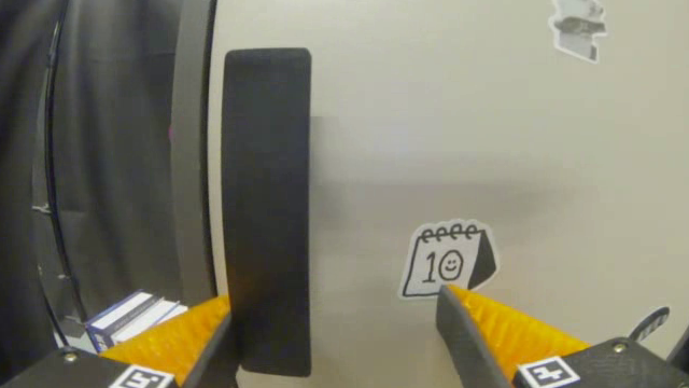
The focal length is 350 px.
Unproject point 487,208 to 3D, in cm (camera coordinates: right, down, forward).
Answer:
(6.0, 0.8, 14.1)

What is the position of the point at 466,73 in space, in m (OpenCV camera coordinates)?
(0.051, -0.056, 0.131)

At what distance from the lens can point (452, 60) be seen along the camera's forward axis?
0.13 meters

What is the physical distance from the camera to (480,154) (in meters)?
0.14

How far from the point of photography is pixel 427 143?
0.447 feet

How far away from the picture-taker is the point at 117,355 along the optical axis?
0.270 ft

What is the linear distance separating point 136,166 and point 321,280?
1.735ft

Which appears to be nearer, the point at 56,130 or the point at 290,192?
the point at 290,192

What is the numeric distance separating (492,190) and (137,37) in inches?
24.56

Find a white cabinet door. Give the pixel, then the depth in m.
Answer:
[490, 110], 0.134 m

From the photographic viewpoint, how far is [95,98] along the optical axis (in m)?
0.51

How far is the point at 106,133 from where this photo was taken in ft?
1.72

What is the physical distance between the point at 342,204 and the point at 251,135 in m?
0.05

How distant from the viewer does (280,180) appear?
4.19 inches

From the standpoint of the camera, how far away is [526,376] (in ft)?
0.24

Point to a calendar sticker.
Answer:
(448, 259)

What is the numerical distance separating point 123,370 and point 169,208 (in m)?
0.53

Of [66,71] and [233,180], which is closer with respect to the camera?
[233,180]
